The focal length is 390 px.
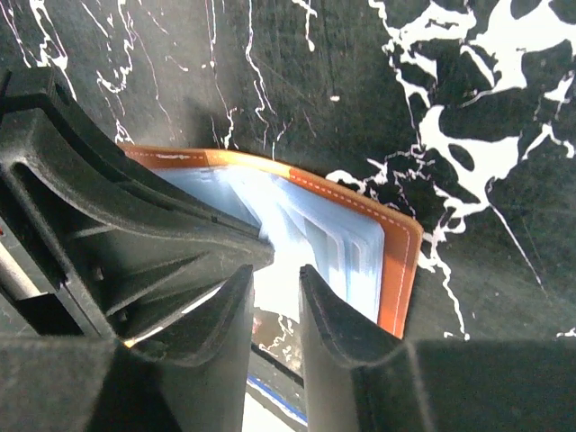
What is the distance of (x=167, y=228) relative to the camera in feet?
0.467

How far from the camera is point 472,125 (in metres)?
0.106

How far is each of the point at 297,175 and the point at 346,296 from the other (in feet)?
0.194

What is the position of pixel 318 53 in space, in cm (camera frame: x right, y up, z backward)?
(0.9, 5.0, -12.1)

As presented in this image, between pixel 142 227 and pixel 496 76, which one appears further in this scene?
pixel 142 227

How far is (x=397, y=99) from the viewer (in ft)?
0.377

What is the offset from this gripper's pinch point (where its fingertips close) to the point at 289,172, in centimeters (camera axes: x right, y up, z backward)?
(0.6, 3.8, -1.0)

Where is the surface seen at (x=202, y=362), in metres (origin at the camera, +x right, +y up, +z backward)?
(-0.014, -0.024, -0.063)

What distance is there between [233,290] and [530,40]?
0.096 metres

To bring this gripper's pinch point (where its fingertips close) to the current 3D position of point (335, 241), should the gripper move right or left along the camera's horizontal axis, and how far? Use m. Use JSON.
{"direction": "right", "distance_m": 0.024}

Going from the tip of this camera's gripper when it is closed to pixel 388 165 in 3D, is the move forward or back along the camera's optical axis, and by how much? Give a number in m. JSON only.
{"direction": "back", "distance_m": 0.018}

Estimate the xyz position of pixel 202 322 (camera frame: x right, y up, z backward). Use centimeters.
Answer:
(-1.9, -2.4, -8.7)

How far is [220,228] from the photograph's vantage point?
6.56 inches

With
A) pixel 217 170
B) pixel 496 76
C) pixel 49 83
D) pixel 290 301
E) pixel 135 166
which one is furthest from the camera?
pixel 290 301

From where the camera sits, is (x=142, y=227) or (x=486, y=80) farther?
(x=142, y=227)

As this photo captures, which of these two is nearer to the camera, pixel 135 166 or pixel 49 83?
pixel 49 83

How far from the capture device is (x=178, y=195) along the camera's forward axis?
0.526 ft

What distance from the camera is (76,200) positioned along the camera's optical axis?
11.1cm

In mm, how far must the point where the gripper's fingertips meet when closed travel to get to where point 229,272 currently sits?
40

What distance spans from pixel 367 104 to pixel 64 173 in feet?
0.300

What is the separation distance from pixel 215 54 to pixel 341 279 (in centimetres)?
10.4

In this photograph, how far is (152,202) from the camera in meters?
0.149

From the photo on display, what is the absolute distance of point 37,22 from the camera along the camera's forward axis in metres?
0.211

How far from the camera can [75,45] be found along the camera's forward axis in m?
0.203

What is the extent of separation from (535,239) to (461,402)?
10.4 cm

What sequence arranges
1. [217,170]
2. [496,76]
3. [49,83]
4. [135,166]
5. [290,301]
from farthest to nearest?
[290,301], [217,170], [135,166], [49,83], [496,76]
